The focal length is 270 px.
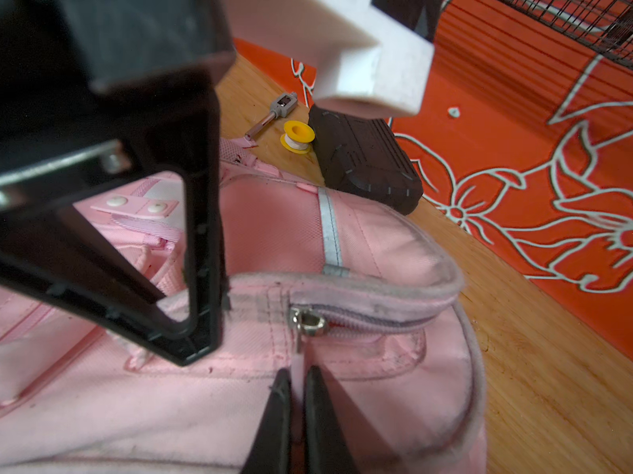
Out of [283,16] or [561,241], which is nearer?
[283,16]

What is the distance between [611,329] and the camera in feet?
1.576

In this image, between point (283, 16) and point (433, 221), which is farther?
point (433, 221)

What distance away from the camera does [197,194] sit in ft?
0.215

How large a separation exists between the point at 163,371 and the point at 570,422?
0.453m

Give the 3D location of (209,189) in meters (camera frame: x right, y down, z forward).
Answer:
(-0.028, -0.012, 0.066)

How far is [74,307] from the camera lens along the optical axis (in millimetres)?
65

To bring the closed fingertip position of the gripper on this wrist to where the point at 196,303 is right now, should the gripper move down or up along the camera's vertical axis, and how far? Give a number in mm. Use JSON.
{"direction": "up", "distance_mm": 28}

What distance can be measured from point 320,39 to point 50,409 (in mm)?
149

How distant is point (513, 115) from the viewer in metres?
0.429

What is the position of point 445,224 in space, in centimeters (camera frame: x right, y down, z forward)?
(23.1, -2.2, 49.6)

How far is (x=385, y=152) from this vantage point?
0.434 meters

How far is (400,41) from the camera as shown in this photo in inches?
3.07

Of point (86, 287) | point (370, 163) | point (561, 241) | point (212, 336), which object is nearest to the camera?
point (86, 287)

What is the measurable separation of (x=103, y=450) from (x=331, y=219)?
0.463ft

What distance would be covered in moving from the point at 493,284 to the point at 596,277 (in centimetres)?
17.2

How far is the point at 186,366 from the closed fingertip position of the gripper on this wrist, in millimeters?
40

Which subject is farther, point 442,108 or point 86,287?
point 442,108

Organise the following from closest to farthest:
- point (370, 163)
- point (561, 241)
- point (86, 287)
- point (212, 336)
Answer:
1. point (86, 287)
2. point (212, 336)
3. point (370, 163)
4. point (561, 241)

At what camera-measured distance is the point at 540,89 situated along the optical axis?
400 millimetres

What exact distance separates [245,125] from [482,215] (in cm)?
46.1

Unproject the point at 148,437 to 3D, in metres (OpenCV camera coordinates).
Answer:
(-0.057, 0.064, 0.088)

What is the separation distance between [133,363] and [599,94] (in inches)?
22.25

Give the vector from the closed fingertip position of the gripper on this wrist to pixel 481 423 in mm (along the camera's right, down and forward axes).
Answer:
(69, 18, 10)

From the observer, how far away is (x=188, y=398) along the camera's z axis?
9.4cm

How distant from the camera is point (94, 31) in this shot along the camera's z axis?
0.033 m

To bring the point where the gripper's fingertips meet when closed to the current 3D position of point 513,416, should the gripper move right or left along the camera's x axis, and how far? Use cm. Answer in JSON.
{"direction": "right", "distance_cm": 22.2}
